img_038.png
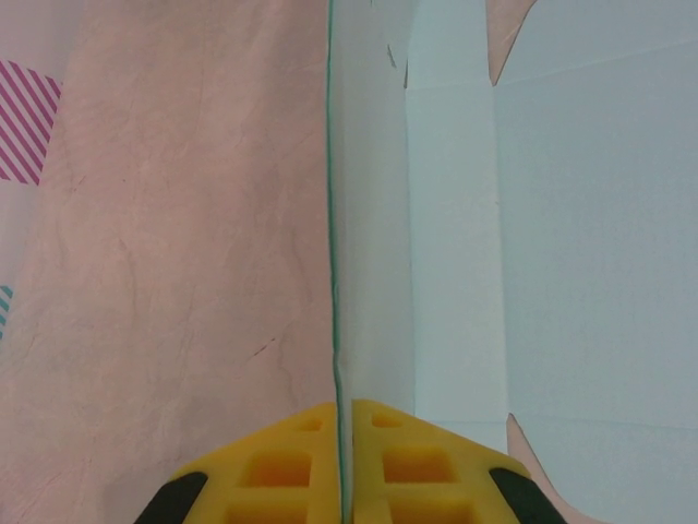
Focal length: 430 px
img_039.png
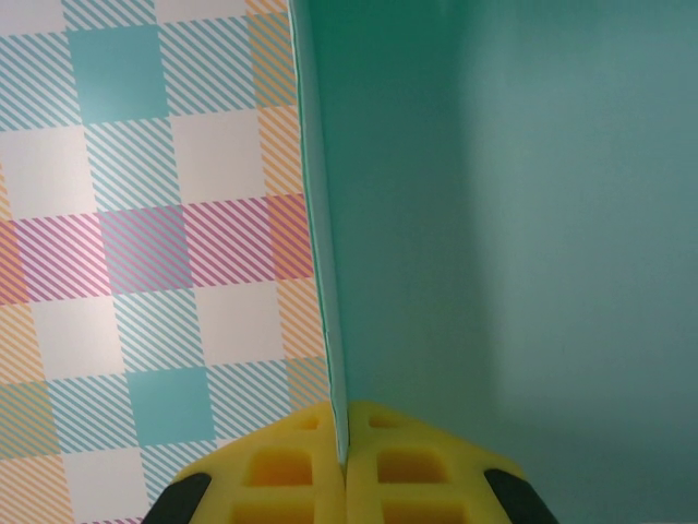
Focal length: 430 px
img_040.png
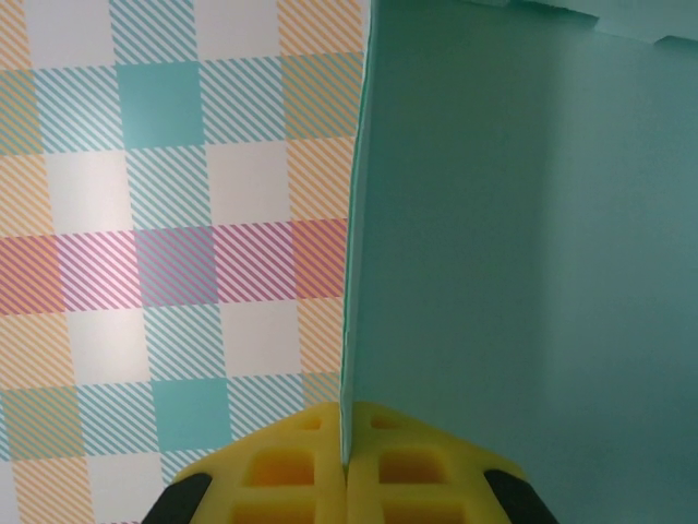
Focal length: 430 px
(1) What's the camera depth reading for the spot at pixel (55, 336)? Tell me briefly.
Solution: Estimated at 19.4 inches.
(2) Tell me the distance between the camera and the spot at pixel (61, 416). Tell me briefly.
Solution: About 19.9 inches.
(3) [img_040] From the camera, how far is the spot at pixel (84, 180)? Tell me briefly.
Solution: Approximately 18.5 inches.
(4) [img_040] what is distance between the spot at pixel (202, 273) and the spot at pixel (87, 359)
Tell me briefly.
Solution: Around 6.8 inches.
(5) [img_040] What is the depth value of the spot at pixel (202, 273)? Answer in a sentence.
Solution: The camera is 19.0 inches from the spot at pixel (202, 273).
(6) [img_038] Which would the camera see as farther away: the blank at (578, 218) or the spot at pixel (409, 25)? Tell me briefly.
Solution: The spot at pixel (409, 25), I'd say.
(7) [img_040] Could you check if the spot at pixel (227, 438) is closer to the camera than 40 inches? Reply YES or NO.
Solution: YES
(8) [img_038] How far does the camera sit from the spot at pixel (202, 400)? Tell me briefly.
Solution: Depth: 10.0 inches.
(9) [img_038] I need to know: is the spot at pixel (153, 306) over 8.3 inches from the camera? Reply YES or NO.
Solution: YES
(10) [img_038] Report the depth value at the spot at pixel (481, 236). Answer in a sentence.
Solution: I'd estimate 7.4 inches.
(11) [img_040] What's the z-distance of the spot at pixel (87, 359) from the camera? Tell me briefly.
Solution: Maybe 19.5 inches.
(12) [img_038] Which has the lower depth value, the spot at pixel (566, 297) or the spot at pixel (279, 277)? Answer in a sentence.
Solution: The closer one is the spot at pixel (566, 297).
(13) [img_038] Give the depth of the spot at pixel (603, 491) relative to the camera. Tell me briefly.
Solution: About 6.3 inches.
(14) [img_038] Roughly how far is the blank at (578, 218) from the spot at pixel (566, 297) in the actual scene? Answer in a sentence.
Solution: I get 1.3 inches.
